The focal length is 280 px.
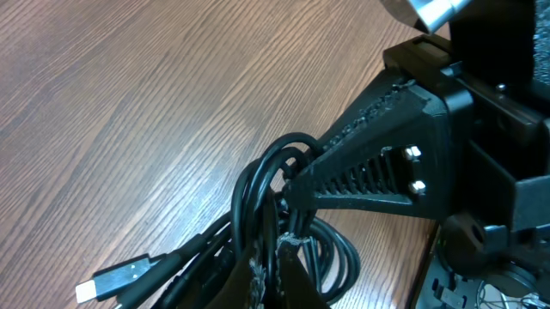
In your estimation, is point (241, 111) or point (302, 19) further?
point (302, 19)

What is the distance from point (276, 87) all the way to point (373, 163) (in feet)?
1.140

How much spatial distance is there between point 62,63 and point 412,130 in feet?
1.650

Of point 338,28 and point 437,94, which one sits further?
point 338,28

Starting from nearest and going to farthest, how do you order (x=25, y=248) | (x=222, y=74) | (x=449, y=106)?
(x=449, y=106) < (x=25, y=248) < (x=222, y=74)

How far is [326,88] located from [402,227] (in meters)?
0.244

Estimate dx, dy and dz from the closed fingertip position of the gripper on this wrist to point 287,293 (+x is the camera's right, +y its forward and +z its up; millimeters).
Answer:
(4, -34, 3)

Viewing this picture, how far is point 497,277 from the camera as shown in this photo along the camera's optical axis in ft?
0.848

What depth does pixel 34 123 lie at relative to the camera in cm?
38.3

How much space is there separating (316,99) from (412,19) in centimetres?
34.4

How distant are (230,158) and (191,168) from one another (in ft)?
0.186

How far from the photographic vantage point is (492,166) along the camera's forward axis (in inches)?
4.03

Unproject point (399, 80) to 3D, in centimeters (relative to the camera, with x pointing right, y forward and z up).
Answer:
(5.6, 12.7, 3.4)

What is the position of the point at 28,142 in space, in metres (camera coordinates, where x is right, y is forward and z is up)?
(-0.334, 0.374, 0.016)

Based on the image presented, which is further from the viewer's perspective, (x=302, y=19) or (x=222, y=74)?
(x=302, y=19)

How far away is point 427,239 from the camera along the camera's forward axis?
1.312ft

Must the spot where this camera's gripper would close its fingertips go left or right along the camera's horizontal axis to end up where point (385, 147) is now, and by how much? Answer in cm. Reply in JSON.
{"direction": "right", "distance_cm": 4.7}

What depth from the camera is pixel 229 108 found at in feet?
1.402

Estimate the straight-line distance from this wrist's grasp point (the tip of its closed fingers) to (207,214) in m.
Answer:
0.296

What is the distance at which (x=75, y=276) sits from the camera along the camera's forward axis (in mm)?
331

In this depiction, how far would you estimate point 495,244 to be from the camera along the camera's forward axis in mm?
110

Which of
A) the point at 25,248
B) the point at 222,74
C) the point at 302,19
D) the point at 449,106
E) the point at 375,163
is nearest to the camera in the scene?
the point at 449,106

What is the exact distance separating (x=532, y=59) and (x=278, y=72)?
1.281 feet

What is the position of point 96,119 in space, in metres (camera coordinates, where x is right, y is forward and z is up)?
(-0.256, 0.396, 0.050)

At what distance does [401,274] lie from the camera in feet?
1.247

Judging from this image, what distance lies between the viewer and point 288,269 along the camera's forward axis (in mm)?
72

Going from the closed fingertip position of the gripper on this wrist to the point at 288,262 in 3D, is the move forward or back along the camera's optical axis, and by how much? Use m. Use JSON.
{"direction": "back", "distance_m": 0.019}
